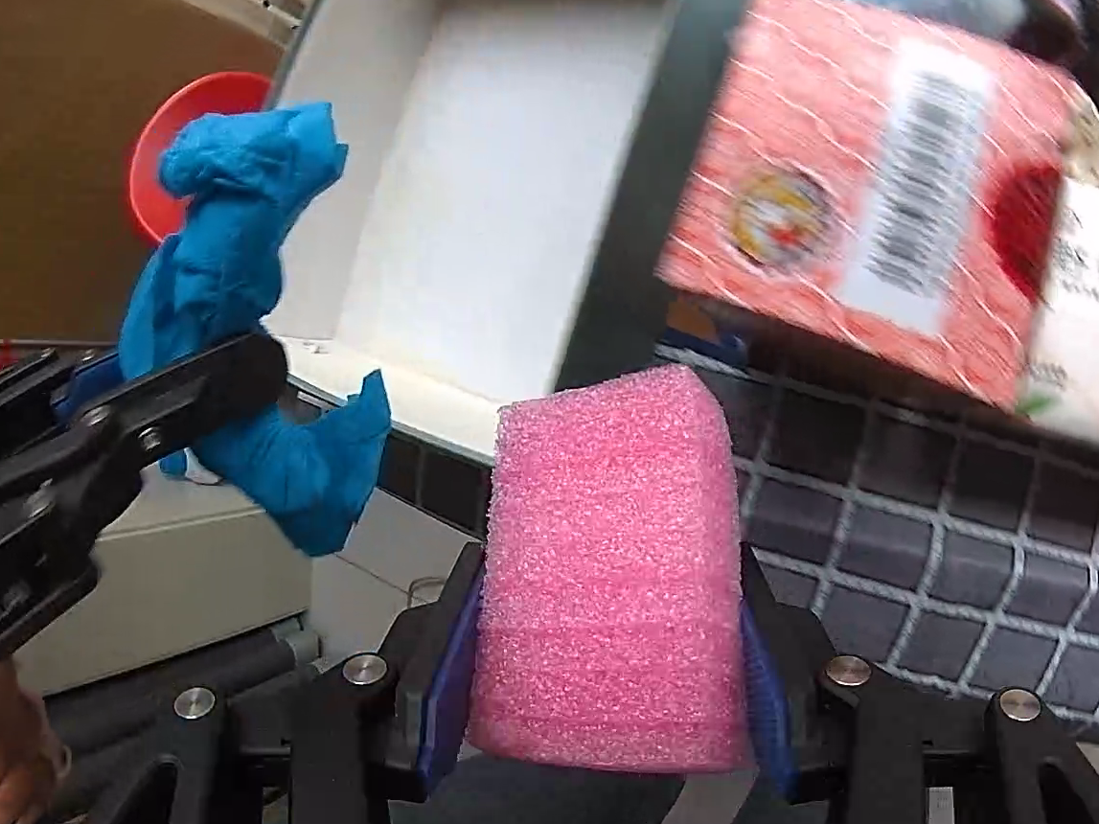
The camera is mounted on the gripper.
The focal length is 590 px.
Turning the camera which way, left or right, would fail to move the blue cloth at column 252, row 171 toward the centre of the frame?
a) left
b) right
b)
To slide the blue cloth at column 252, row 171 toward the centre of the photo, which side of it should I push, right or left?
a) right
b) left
b)
